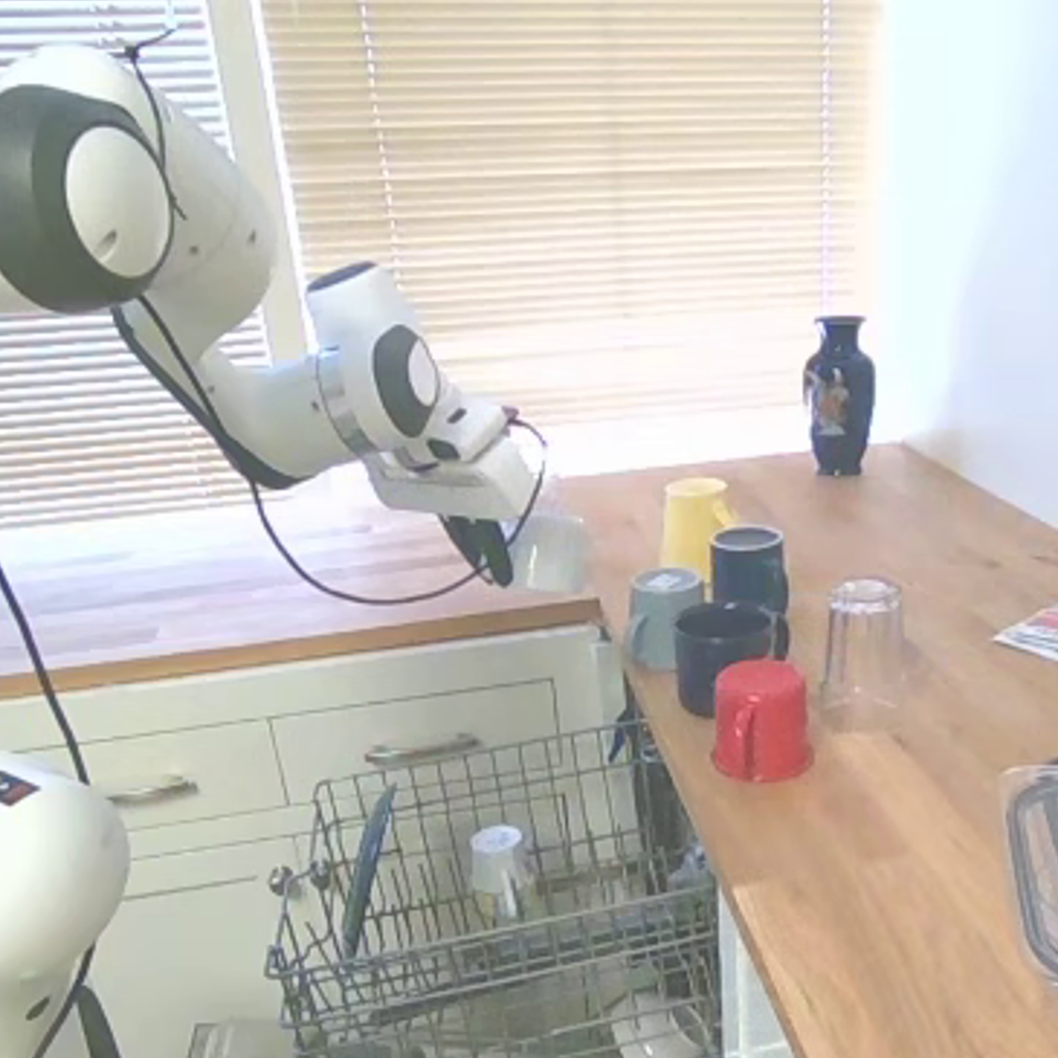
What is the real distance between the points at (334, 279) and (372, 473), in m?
0.234
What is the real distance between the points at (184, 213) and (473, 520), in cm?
48.1
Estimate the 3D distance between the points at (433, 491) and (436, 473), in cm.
2.5
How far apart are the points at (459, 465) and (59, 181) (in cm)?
53.0
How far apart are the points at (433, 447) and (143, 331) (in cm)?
29.6
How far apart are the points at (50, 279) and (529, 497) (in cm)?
55.2
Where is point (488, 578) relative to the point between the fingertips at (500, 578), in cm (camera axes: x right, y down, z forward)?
-1.1, 0.0, -0.7
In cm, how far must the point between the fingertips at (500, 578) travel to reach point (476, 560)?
3.4
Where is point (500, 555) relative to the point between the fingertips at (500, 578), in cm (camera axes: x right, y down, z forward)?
0.5, -2.2, -3.1
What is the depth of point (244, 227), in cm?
71.3
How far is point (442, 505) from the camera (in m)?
1.120
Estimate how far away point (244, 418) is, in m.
0.914
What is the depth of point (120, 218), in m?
0.544
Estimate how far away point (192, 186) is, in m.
0.668
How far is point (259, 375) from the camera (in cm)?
93.8
